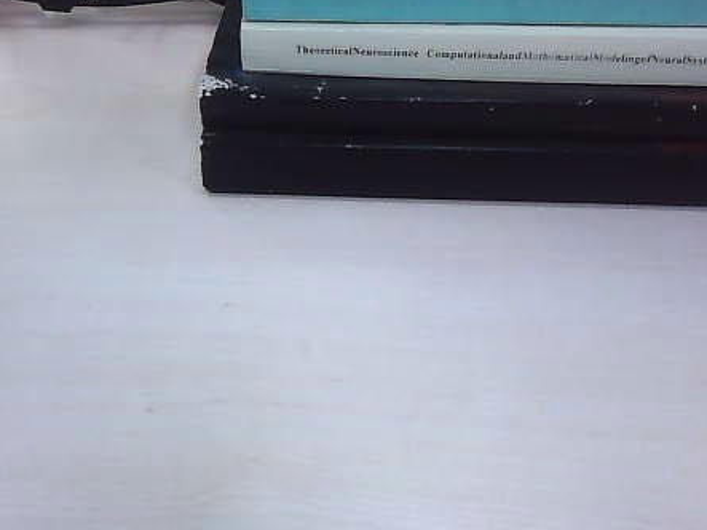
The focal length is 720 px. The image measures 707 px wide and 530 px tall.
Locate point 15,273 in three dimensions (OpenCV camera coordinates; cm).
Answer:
(-14.5, 0.4, 30.6)

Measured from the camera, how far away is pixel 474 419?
0.840 ft

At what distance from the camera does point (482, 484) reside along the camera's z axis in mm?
235

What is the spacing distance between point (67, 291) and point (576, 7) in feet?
0.880

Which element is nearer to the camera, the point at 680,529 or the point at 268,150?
the point at 680,529

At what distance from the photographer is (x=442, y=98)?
0.351m

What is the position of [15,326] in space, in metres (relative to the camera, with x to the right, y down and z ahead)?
(-0.134, 0.024, 0.281)

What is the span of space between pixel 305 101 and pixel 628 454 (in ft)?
0.679

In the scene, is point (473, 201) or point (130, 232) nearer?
point (130, 232)

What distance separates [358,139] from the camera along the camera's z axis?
0.354 meters

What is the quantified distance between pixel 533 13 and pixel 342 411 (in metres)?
0.219

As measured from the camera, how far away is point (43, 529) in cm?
21.3

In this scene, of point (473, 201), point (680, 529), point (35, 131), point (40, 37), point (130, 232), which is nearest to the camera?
point (680, 529)

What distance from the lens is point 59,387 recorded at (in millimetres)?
257

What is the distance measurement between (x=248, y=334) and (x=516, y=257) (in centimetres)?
12.8

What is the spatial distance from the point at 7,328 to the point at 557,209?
25.7 cm

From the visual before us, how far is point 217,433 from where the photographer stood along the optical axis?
0.802ft

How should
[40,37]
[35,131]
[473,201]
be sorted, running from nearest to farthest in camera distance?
[473,201], [35,131], [40,37]

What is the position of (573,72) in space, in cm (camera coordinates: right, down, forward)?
(10.6, -9.3, 36.3)

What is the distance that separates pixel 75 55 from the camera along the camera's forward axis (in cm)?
48.8

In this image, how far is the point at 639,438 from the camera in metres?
0.253

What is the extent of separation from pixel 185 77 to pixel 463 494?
0.337m

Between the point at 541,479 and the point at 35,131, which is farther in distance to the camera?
the point at 35,131
